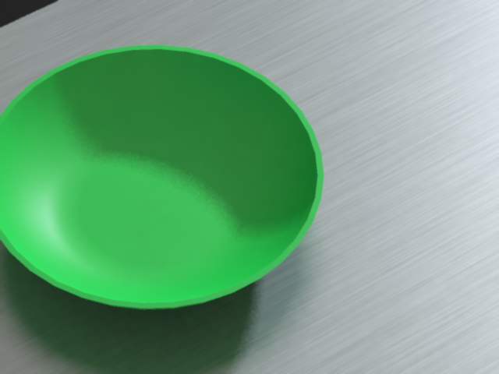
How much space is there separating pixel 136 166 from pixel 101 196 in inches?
1.00

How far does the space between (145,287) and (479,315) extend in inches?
6.22

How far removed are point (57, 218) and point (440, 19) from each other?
24.1 cm

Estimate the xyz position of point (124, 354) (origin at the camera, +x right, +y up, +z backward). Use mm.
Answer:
(-58, -78, -1024)

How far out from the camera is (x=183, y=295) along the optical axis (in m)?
1.029

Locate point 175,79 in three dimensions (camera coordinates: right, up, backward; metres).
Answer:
(-0.037, 0.054, -1.106)

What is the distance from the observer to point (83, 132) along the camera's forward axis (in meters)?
1.097

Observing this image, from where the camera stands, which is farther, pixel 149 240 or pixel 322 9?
pixel 322 9

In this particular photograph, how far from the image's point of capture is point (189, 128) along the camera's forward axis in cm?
110.4

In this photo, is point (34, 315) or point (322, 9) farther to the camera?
point (322, 9)

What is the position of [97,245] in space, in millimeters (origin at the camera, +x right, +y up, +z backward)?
(-73, -28, -1060)

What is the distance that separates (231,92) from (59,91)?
0.279ft

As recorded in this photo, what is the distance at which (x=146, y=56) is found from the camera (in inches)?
43.45

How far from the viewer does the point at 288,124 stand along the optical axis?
1082 mm

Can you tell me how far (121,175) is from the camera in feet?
3.569

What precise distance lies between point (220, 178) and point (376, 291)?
0.100 m

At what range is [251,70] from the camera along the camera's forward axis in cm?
109.5

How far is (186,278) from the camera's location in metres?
1.047

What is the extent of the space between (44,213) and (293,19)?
0.185m

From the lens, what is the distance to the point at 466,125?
112.0 centimetres
